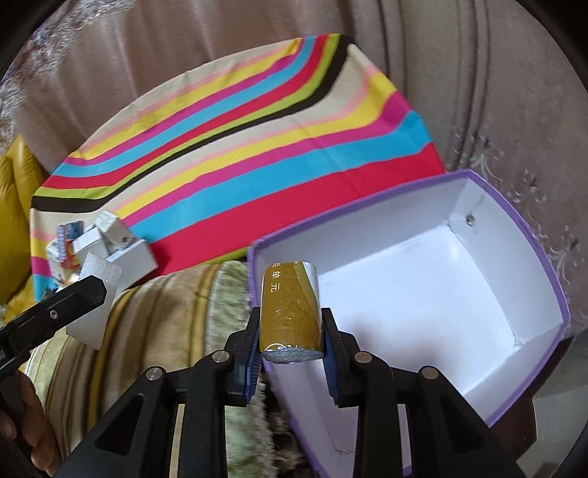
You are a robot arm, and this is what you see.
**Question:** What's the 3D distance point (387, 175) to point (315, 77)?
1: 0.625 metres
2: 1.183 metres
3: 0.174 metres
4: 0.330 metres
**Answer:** 4

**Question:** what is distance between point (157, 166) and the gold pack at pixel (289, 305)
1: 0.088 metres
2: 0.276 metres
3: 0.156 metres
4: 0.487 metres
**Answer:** 4

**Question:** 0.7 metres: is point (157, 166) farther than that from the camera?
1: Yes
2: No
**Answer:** 2

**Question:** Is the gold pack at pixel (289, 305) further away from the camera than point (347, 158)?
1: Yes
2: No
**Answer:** 2

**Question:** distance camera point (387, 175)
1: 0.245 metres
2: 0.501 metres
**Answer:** 1

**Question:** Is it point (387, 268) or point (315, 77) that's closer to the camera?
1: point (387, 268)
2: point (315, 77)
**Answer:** 1

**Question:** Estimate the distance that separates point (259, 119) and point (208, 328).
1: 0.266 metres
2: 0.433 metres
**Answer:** 2

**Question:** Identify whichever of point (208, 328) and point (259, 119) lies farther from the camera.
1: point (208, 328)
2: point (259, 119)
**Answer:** 2

